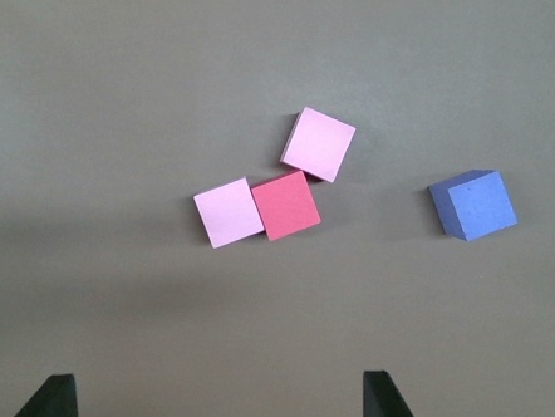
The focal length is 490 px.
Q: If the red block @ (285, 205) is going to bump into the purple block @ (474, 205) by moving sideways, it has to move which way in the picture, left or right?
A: right
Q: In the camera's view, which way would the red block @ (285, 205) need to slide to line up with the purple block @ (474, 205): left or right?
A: right
